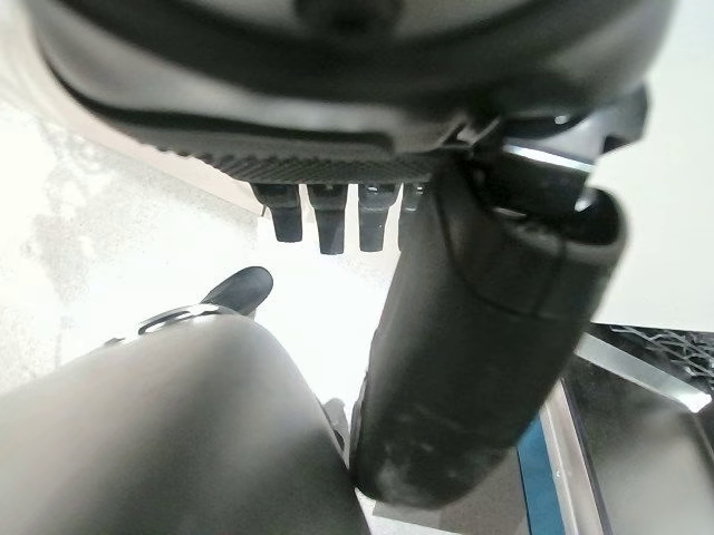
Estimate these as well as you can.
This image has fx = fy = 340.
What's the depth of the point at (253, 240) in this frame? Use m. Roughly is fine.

About 0.64 metres from the camera.

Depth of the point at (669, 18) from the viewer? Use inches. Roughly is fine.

4 inches, roughly.

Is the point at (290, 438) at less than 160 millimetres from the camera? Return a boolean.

True

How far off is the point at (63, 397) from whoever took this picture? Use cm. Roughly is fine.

Roughly 7 centimetres.

